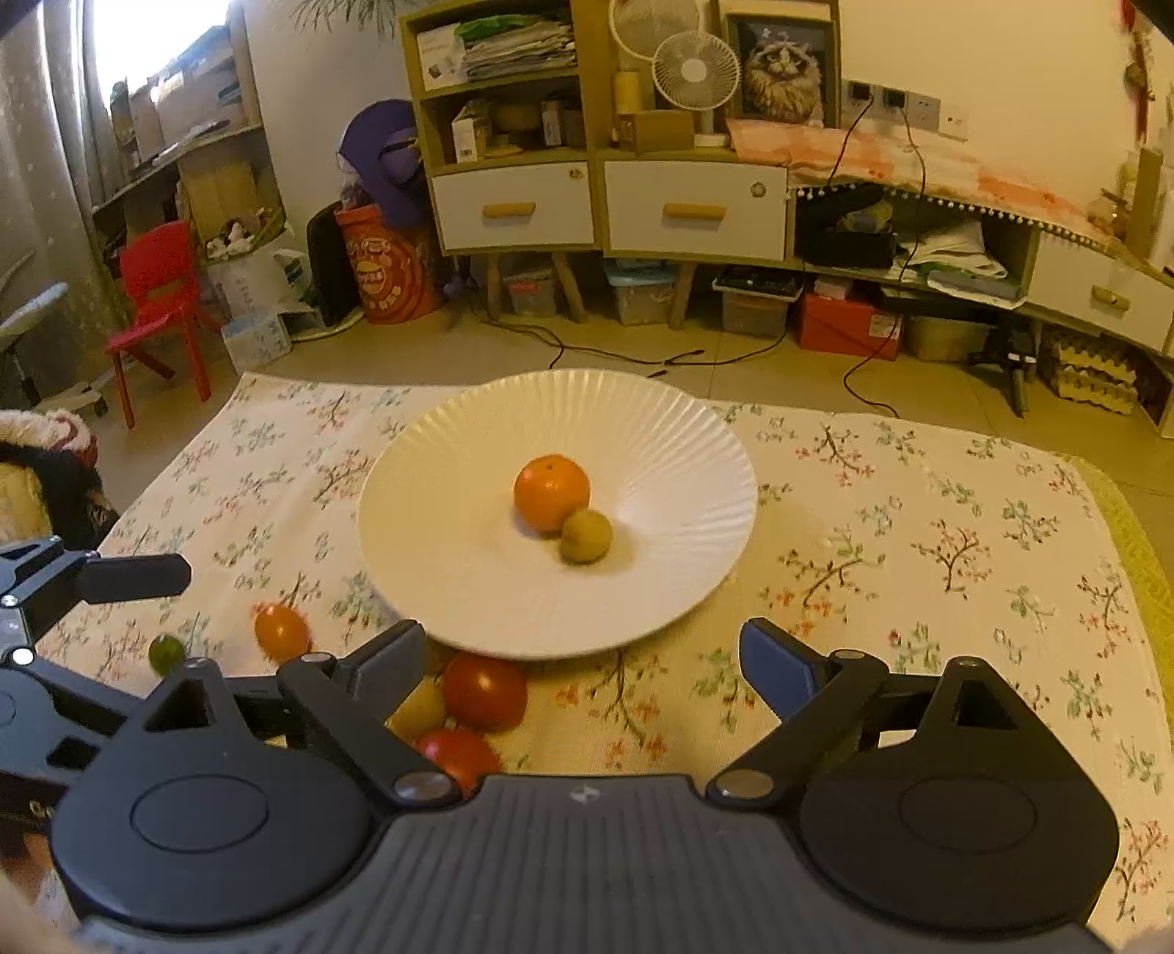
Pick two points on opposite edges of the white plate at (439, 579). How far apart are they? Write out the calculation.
Physical size: about 20.0 cm
Edge pixels: (361, 544), (756, 484)
Size in the image = sqrt((756 - 361)^2 + (544 - 484)^2) = 400 px
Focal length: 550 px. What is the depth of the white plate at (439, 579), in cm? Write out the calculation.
Distance = focal length * physical size / size in the image = 550 * 20.0 / 400 = 27.5 cm
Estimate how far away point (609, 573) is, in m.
0.270
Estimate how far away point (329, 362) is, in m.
1.244
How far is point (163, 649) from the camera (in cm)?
24.3
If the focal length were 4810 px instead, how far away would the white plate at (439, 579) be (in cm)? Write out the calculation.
Distance = focal length * physical size / size in the image = 4810 * 20.0 / 400 = 240.5 cm
